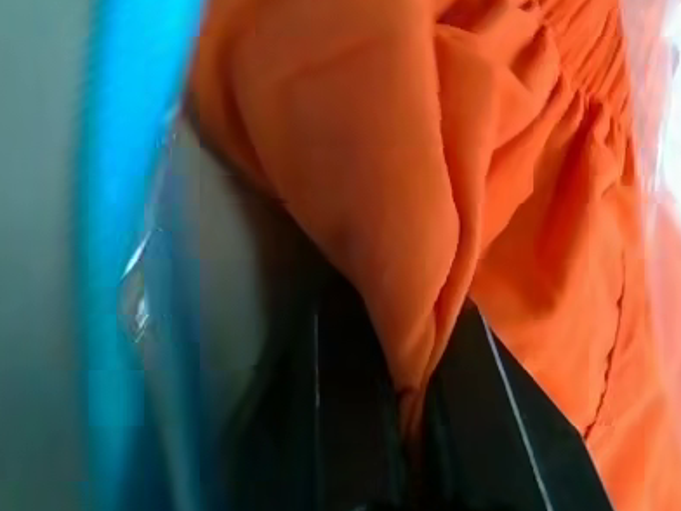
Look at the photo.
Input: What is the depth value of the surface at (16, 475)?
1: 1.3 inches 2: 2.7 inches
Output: 2
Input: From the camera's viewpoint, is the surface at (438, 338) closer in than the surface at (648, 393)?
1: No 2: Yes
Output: 2
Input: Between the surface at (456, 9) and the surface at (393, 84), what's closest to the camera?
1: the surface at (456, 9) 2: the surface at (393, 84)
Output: 2
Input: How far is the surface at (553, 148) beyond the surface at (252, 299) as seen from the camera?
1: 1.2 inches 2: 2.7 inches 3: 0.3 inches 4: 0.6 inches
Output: 1
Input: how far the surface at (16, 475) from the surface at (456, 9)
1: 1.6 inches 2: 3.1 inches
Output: 2
